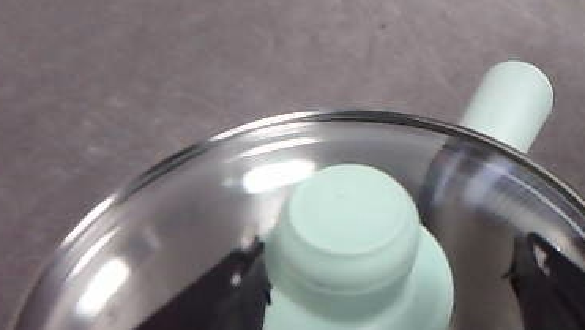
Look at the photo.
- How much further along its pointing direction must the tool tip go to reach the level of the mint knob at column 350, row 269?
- 0.019 metres
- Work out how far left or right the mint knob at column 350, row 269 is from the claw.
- left 0.010 metres
